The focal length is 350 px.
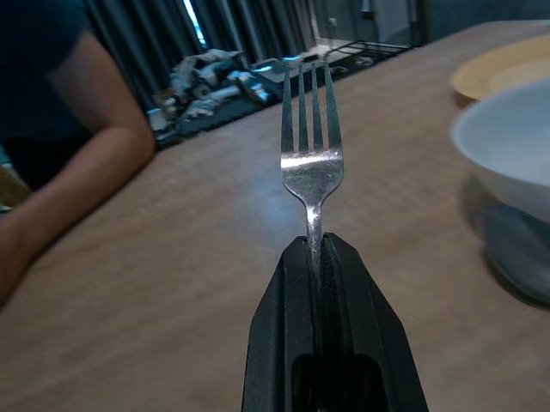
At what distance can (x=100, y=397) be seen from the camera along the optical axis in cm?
18.4

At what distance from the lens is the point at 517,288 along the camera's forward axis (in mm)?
162

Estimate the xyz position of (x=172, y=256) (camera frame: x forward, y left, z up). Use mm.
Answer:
(277, 81, -43)

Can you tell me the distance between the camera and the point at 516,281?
0.531 ft

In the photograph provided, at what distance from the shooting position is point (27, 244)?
1.176 ft

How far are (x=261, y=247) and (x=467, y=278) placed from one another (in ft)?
0.42

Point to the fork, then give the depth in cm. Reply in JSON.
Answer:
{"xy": [311, 154], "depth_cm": 13.5}

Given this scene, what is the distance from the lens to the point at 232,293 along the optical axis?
218 mm

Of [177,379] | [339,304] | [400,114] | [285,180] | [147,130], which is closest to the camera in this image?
[339,304]

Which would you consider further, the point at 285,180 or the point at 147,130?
the point at 147,130

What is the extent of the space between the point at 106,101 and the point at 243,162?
0.23 metres

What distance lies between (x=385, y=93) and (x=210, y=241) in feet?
0.96

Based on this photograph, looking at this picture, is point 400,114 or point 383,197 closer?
point 383,197

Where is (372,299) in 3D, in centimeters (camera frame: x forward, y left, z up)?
(7.5, -2.1, -2.1)

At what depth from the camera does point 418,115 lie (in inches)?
13.67

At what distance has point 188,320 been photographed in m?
0.21

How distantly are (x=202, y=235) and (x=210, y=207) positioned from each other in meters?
0.05

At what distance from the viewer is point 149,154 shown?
0.50 metres
